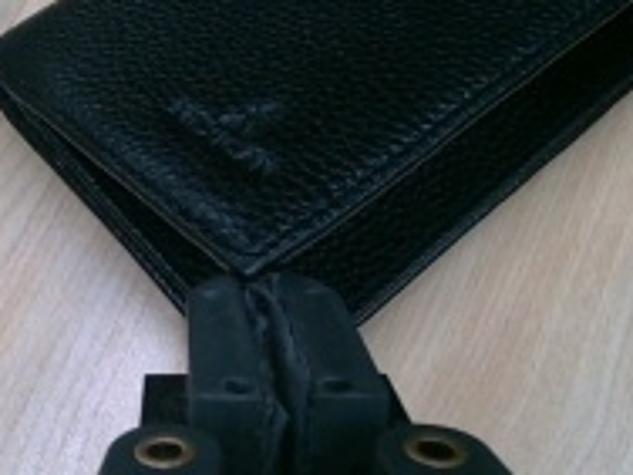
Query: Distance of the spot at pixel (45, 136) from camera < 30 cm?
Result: yes
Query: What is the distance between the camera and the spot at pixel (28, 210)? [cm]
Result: Approximately 15.3 cm.
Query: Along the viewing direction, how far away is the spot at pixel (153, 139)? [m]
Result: I'd estimate 0.117 m.
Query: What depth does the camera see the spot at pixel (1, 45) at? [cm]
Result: Roughly 13.8 cm from the viewpoint.
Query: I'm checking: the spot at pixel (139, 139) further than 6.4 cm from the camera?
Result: yes
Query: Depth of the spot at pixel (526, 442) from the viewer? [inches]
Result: Depth: 5.8 in.
